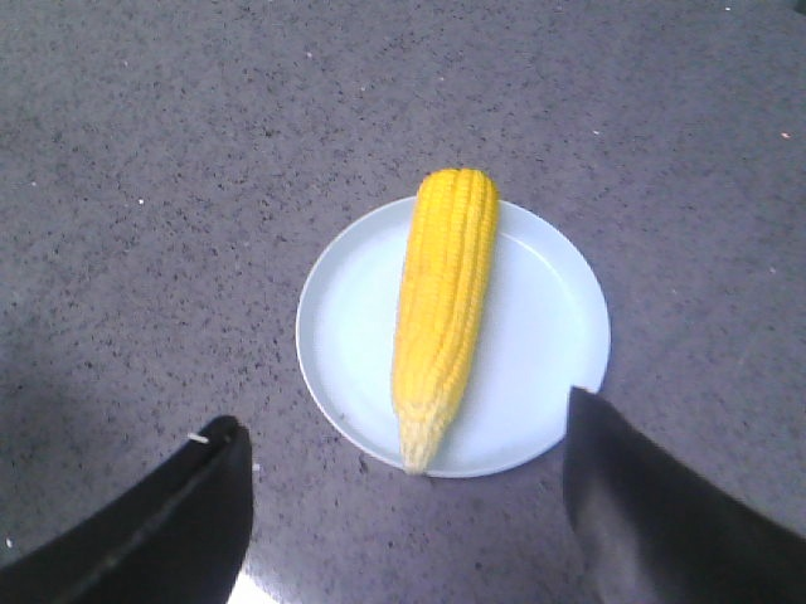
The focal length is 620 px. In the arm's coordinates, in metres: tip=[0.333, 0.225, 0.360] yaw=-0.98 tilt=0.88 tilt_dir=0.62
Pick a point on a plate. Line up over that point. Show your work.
Plate: at (544, 336)
Spot straight below the gripper: (433, 580)
Gap right in the image ~ 0.073 m
Gap up in the image ~ 0.130 m
Image right, in the arm's axes = (cos(yaw), sin(yaw)) = (cos(-0.98), sin(-0.98)) = (0.557, -0.830)
Image up, in the arm's axes = (-sin(yaw), cos(yaw)) = (0.830, 0.557)
Move = gap right * image right + gap up * image up = 0.073 * (0.557, -0.830) + 0.130 * (0.830, 0.557) = (0.149, 0.012) m
Goal = tip + move = (0.333, 0.225) + (0.149, 0.012) = (0.482, 0.237) m
Length of the move = sqrt(0.149**2 + 0.012**2) = 0.149 m
Lined up before moving (within 0.02 m)? 0.149 >= 0.02, so no
